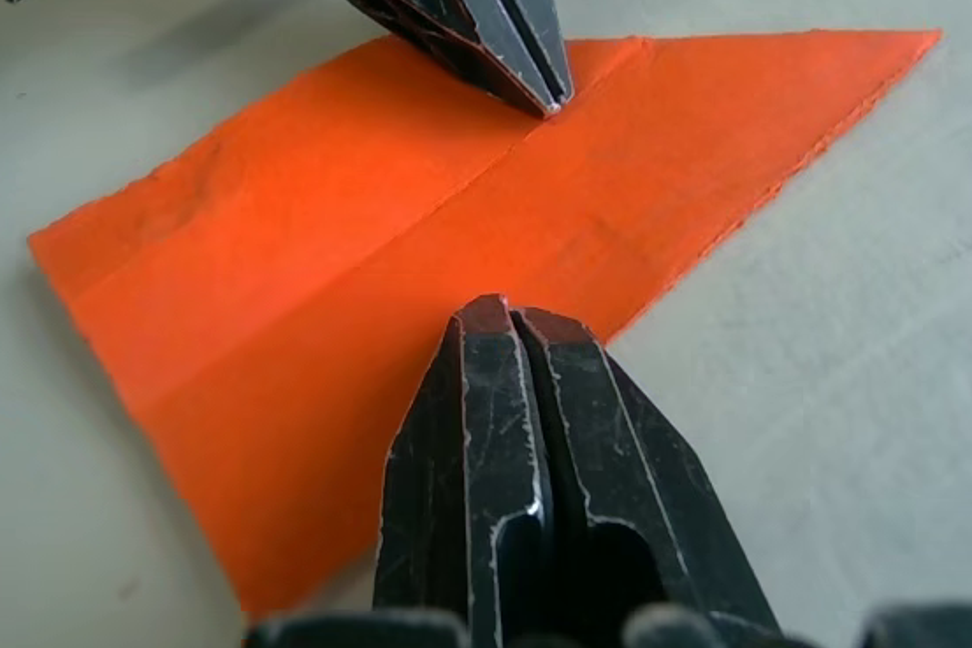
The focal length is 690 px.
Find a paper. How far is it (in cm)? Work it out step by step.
Location: (264, 290)
Endpoints: (145, 430), (813, 31)
Size in pixels = sqrt((813 - 145)^2 + (430 - 31)^2) = 778 px
Real size: about 13.4 cm
Distance from the camera = focal length * real size / size in pixels = 690 * 13.4 / 778 = 11.9 cm
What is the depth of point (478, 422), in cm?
6.6
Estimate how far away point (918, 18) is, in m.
0.13
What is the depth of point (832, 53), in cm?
12.5
